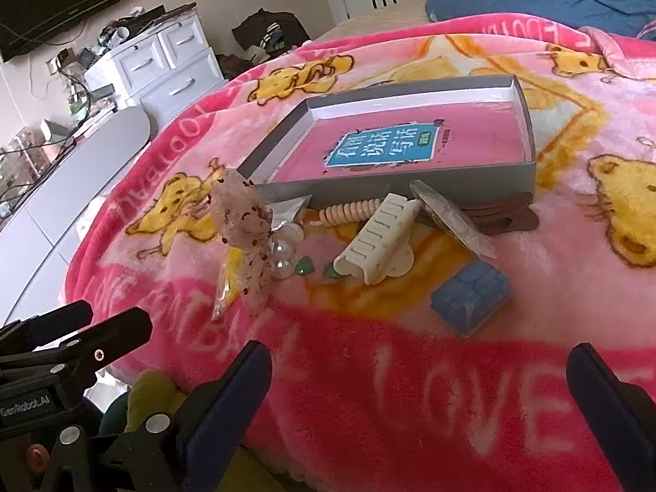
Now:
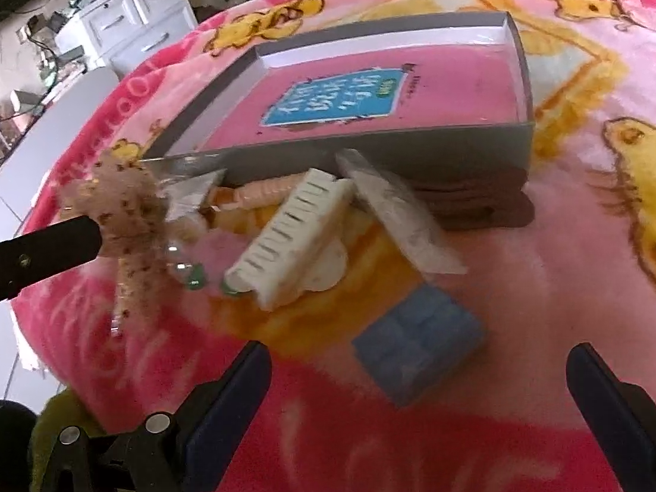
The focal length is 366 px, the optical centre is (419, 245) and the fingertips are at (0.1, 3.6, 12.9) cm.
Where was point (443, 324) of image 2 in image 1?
[488, 281]
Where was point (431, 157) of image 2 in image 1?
[466, 188]
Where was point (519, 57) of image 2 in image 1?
[524, 112]
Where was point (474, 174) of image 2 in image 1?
[496, 198]
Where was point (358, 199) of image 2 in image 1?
[426, 212]
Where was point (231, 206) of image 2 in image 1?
[316, 223]
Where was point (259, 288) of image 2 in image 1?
[364, 268]
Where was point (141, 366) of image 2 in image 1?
[251, 335]
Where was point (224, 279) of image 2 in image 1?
[332, 264]
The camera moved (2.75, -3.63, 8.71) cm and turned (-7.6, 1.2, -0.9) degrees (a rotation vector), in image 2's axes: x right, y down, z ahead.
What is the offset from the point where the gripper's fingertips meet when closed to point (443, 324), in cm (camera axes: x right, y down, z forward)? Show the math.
In image 1: (488, 281)
Lens distortion: small
Without the rotation = (488, 281) rotated by (7.6, -1.2, 0.9) degrees = (480, 233)
Parallax in y = 233 - 324 = -91 px
Pixels from centre = 233 - 245 = -12 px
Depth = (focal length * move down - pixels from centre * move ahead) / parallax = (366 * (-3.63) - (-12) * 8.71) / (-91) = (-1328.58 - (-104.52)) / (-91) = -1224.06 / (-91) = 13.5 cm
Right of the camera = (x - centre x) * depth / focal length = (443 - 419) * 13.5 / 366 = 0.9 cm
Down from the camera = (y - centre y) * depth / focal length = (324 - 245) * 13.5 / 366 = 2.9 cm
From the fingertips = (right, down, depth) - fingertips = (0.9, 2.9, 13.5) - (0.1, 3.6, 12.9) = (0.8, -0.7, 0.6) cm
Is that point where the fingertips would close? maybe
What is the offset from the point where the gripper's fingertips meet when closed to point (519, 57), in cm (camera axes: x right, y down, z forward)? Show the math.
In image 1: (524, 112)
Lens distortion: too large to triangulate
Estimated depth ≈ 25.0 cm
Right of the camera ≈ 7.8 cm
Down from the camera ≈ -14.6 cm
From the fingertips = (right, down, depth) - fingertips = (7.8, -14.6, 25.0) - (0.1, 3.6, 12.9) = (7.7, -18.2, 12.1) cm
Is that point where the fingertips would close? no
